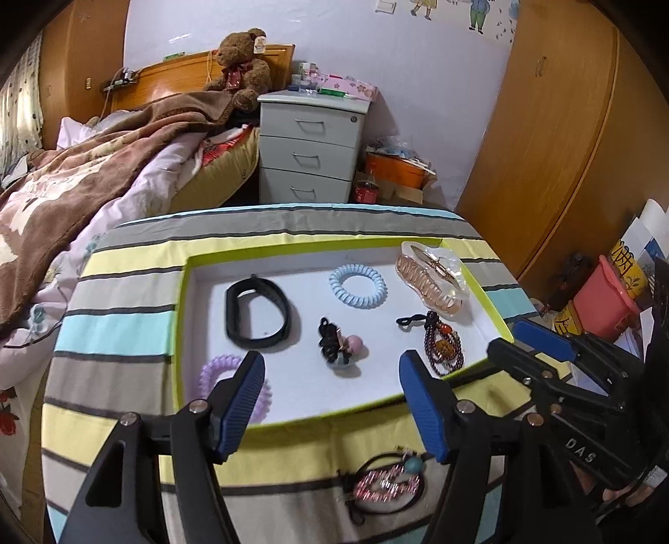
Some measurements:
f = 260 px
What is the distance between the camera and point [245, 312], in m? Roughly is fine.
0.21
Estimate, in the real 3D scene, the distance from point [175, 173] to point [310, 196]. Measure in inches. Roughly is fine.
23
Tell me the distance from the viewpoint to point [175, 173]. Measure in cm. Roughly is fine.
55
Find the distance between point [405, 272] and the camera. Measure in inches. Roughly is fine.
10
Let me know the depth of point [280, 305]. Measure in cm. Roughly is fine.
21
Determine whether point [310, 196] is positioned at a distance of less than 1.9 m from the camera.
Yes.
